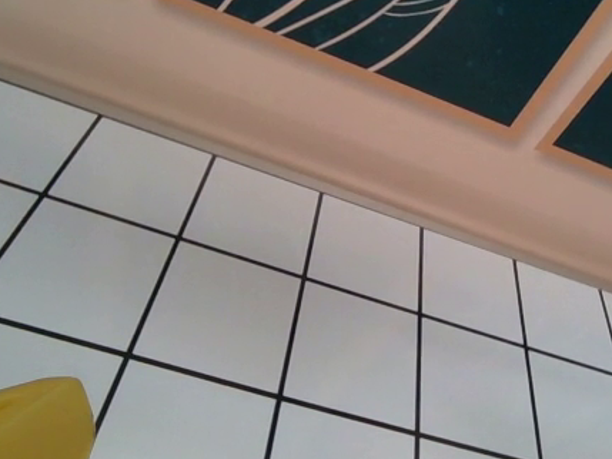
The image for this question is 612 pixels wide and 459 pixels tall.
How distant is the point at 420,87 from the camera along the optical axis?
46.1 cm

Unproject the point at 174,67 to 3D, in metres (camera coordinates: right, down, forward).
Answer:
(-0.112, -0.139, 0.489)

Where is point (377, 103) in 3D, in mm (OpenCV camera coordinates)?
(62, -109, 479)

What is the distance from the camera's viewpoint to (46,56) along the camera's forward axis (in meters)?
0.503

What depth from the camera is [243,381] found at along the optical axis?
379 millimetres

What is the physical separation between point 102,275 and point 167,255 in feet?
0.153

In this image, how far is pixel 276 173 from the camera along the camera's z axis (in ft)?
1.689

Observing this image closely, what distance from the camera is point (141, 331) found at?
381 mm

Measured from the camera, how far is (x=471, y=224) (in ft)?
1.821

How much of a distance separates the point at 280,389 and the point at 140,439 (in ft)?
0.297

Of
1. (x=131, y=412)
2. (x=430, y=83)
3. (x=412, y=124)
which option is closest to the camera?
(x=131, y=412)

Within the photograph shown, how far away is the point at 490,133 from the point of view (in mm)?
480

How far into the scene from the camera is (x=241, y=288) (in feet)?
1.391

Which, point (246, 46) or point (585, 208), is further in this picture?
point (585, 208)

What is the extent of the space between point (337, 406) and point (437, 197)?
24.2 centimetres

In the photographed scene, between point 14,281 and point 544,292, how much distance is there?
0.434 metres

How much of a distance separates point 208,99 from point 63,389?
0.440 m

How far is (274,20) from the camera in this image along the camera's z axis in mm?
442

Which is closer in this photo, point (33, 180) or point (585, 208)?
point (33, 180)

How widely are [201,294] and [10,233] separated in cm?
13.2

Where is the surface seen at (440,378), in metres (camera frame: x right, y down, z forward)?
(0.102, 0.113, 0.425)

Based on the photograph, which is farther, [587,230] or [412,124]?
[587,230]

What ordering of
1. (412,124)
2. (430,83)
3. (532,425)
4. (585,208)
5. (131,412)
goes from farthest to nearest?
(585,208) → (412,124) → (430,83) → (532,425) → (131,412)
